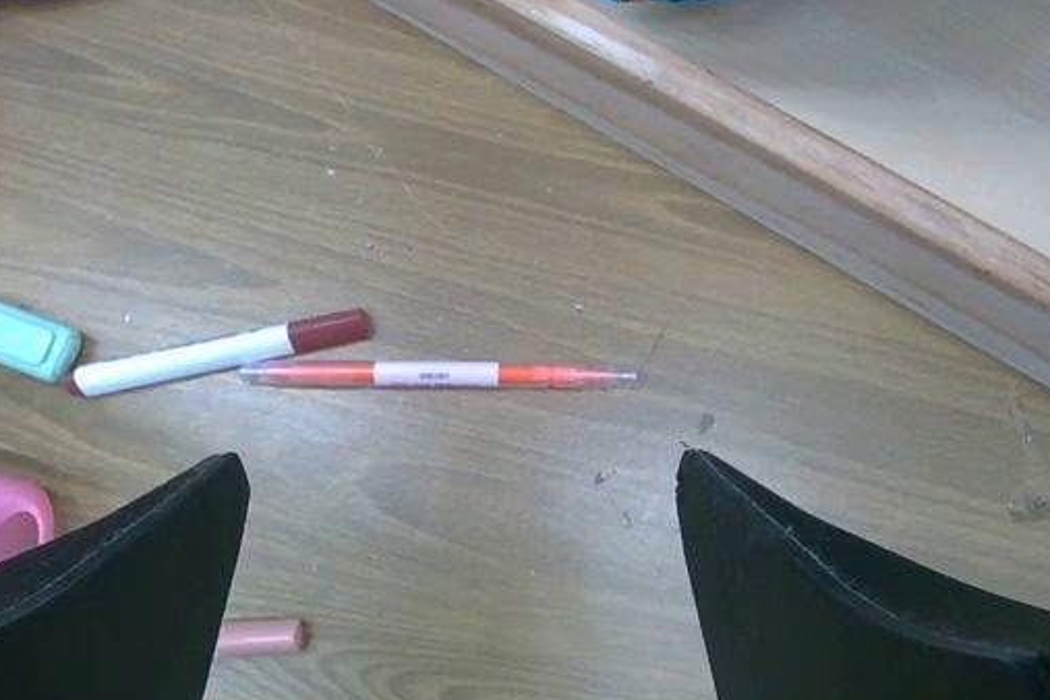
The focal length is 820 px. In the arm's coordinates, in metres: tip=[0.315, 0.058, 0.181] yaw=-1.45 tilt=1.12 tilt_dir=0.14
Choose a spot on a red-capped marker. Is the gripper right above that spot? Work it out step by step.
Red-capped marker: at (311, 334)
Where the gripper would land: (491, 524)
Gap right in the picture ~ -0.071 m
Gap up in the picture ~ 0.074 m
Picture right, in the arm's axes = (cos(yaw), sin(yaw)) = (cos(-1.45), sin(-1.45)) = (0.121, -0.993)
Picture up, in the arm's axes = (-sin(yaw), cos(yaw)) = (0.993, 0.121)
Move = gap right * picture right + gap up * picture up = -0.071 * (0.121, -0.993) + 0.074 * (0.993, 0.121) = (0.065, 0.079) m
New position = tip + move = (0.315, 0.058) + (0.065, 0.079) = (0.380, 0.137) m
Distance to move = sqrt(0.065**2 + 0.079**2) = 0.102 m
Lined up (within 0.02 m)? 0.102 >= 0.02, so no
